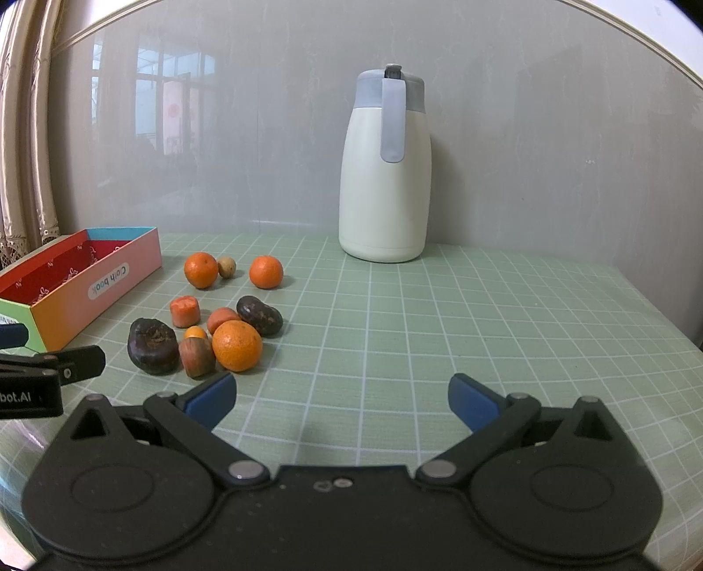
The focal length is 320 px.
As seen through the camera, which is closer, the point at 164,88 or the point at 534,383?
the point at 534,383

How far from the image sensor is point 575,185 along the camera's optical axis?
0.460 m

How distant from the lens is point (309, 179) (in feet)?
1.730

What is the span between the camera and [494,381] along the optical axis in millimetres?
235

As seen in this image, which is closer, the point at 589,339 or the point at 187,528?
the point at 187,528

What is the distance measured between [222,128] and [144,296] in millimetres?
343

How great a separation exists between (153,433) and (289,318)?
0.778 feet

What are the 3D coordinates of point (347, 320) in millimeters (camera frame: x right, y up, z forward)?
(3, -21, 312)

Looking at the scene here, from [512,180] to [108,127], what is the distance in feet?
2.703

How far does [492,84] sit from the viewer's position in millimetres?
413

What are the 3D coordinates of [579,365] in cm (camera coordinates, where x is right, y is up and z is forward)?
(21.9, -6.3, 24.5)

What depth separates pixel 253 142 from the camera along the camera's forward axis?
50.8 centimetres

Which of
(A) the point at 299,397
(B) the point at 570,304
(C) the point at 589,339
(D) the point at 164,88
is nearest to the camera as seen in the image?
(A) the point at 299,397

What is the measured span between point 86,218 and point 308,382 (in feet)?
2.501

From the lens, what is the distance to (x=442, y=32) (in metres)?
0.385

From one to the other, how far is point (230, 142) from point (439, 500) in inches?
23.59

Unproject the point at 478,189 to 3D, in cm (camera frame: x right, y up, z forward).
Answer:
(22.4, 18.2, 49.7)

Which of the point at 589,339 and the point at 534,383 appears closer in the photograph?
the point at 534,383

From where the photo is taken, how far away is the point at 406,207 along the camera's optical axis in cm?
40.6

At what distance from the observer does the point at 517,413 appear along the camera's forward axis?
0.247ft

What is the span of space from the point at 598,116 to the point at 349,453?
66.3cm

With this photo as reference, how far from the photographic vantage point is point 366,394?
22.5cm

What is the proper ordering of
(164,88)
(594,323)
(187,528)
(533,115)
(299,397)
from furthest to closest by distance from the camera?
1. (164,88)
2. (533,115)
3. (594,323)
4. (299,397)
5. (187,528)
